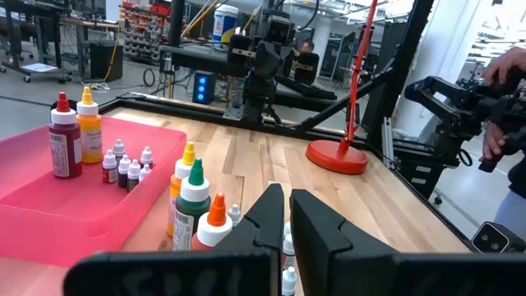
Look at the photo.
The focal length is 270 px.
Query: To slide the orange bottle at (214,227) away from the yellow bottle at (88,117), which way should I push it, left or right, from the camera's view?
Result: right
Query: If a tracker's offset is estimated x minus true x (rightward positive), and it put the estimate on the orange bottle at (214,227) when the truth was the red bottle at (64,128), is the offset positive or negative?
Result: positive
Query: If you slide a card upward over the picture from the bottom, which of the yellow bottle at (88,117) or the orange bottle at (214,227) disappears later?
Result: the yellow bottle
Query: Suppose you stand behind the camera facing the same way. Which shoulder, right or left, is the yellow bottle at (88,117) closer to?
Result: left
